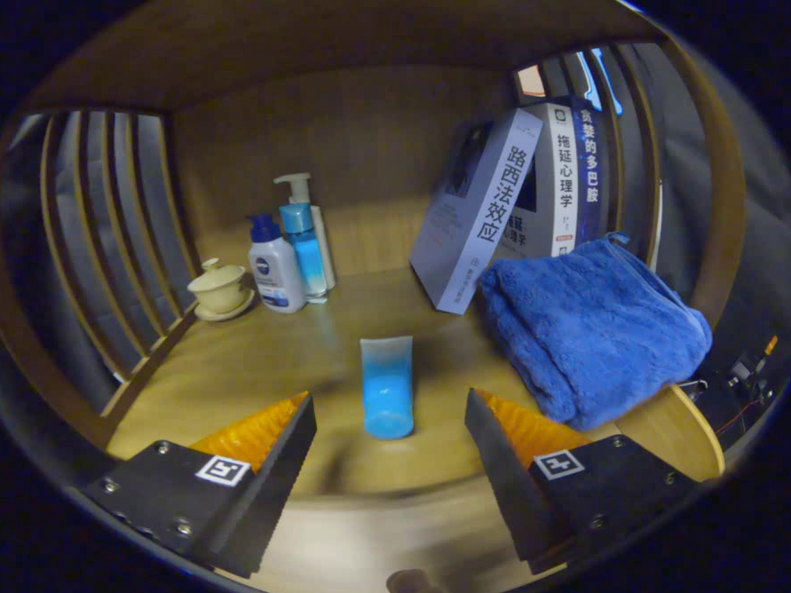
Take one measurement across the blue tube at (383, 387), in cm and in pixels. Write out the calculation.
True size: about 3.4 cm
Endpoints: (362, 388), (413, 387)
Apparent size = sqrt((413 - 362)^2 + (388 - 387)^2) = 51 px
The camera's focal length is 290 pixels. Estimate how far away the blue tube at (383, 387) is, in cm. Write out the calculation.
Depth = focal length * true size / apparent size = 290 * 3.4 / 51 = 19.3 cm
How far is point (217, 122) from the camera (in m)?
0.291
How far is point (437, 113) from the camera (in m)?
0.340
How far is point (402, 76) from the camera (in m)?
0.304
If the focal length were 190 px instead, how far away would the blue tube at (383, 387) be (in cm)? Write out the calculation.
Depth = focal length * true size / apparent size = 190 * 3.4 / 51 = 12.7 cm
